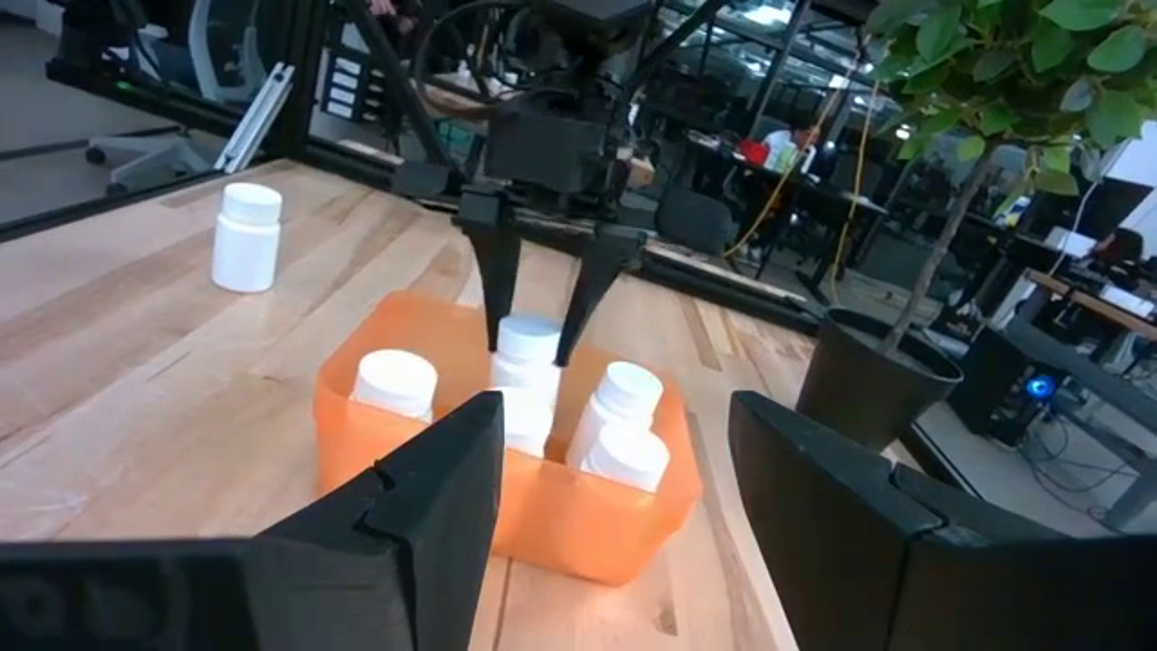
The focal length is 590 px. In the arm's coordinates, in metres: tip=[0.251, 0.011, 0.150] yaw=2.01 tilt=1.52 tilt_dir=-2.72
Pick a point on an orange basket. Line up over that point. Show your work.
Orange basket: pixel (584, 525)
Going straight down, the gripper lands: below the picture
Offset right in the picture: about 0.033 m
Offset up in the picture: about 0.124 m
Picture right, in the arm's axes = (cos(yaw), sin(yaw)) = (cos(2.01), sin(2.01)) = (-0.425, 0.905)
Picture up, in the arm's axes = (-sin(yaw), cos(yaw)) = (-0.905, -0.425)
Move = offset right * picture right + offset up * picture up = 0.033 * (-0.425, 0.905) + 0.124 * (-0.905, -0.425) = (-0.126, -0.023) m
Target = tip + move = (0.251, 0.011) + (-0.126, -0.023) = (0.125, -0.012) m
Distance to move = sqrt((-0.126)^2 + (-0.023)^2) = 0.128 m
Lined up already (within 0.02 m)? 0.128 >= 0.02, so no
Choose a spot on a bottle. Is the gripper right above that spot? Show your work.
Bottle: pixel (246, 235)
Going straight down, the gripper lands: below the picture
Offset right in the picture: about -0.214 m
Offset up in the picture: about 0.299 m
Picture right, in the arm's axes = (cos(yaw), sin(yaw)) = (cos(2.01), sin(2.01)) = (-0.425, 0.905)
Picture up, in the arm's axes = (-sin(yaw), cos(yaw)) = (-0.905, -0.425)
Move = offset right * picture right + offset up * picture up = -0.214 * (-0.425, 0.905) + 0.299 * (-0.905, -0.425) = (-0.180, -0.321) m
Target = tip + move = (0.251, 0.011) + (-0.180, -0.321) = (0.071, -0.310) m
Distance to move = sqrt((-0.180)^2 + (-0.321)^2) = 0.368 m
Lined up (within 0.02 m)? 0.368 >= 0.02, so no
